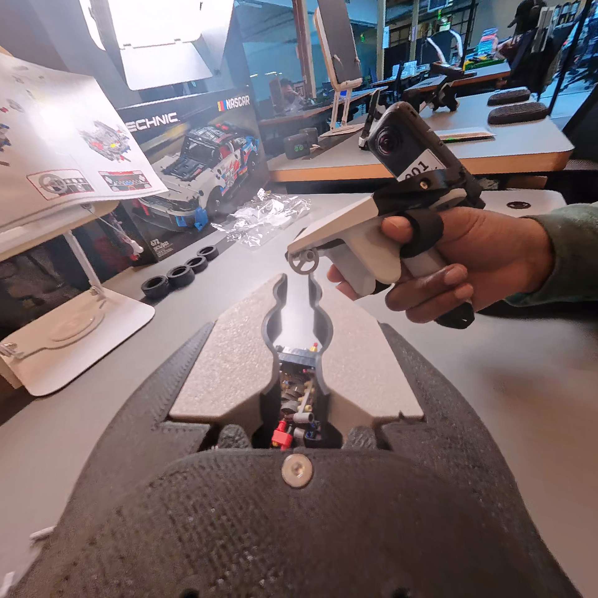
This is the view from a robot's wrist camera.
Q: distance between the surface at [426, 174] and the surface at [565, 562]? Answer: 243 millimetres
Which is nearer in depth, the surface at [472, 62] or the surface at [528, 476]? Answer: The surface at [528, 476]
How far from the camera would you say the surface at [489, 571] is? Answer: 39 millimetres
